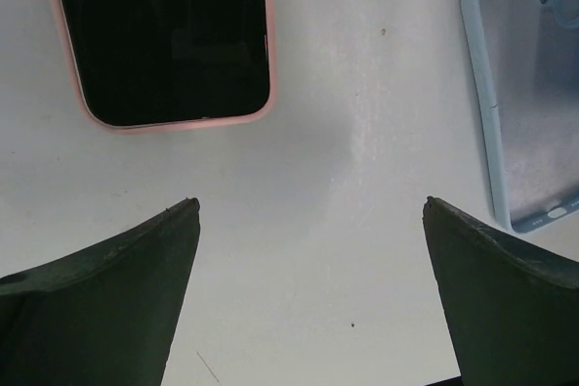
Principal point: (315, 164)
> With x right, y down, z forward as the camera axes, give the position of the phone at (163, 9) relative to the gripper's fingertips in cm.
-5.3, -7.3, -1.3
